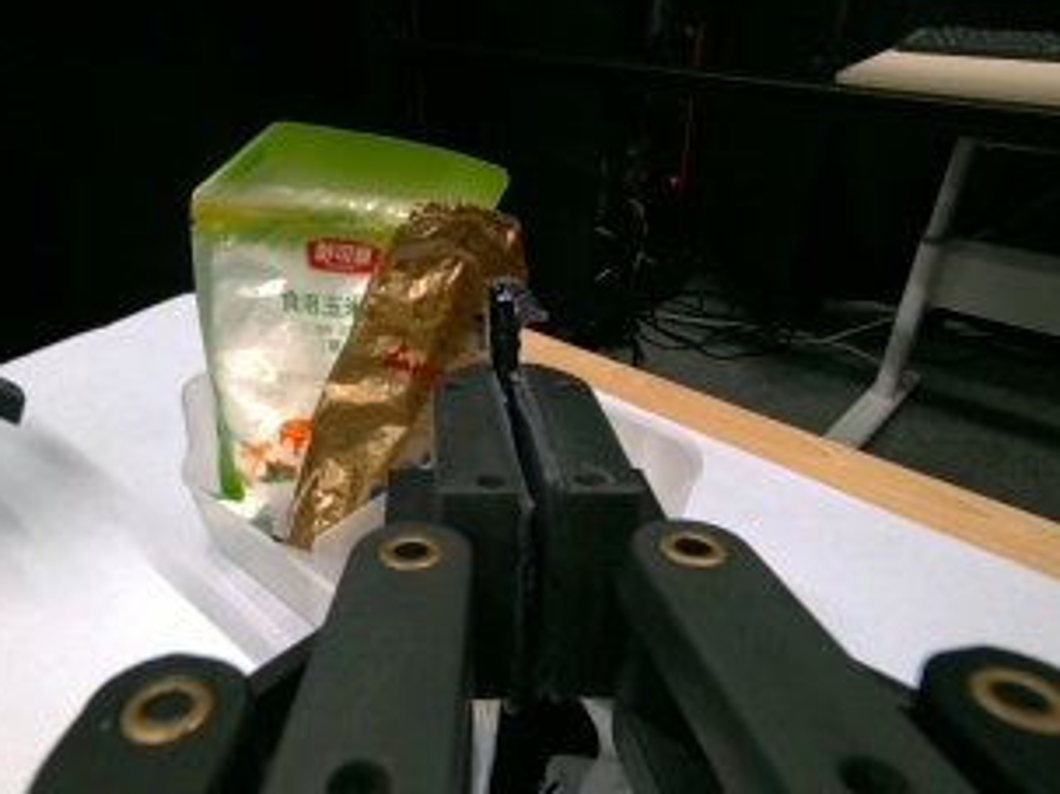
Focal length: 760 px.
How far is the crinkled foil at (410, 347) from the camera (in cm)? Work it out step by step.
Physical span ≈ 17.0 cm
Endpoints: (306, 547), (481, 212)
Span in the image = √((481 − 306)² + (547 − 212)²) = 378 px
Depth = focal length × physical span / span in the image = 760 × 17.0 / 378 = 34.2 cm
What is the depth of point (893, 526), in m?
0.412
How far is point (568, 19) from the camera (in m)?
1.569
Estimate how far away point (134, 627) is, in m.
0.367
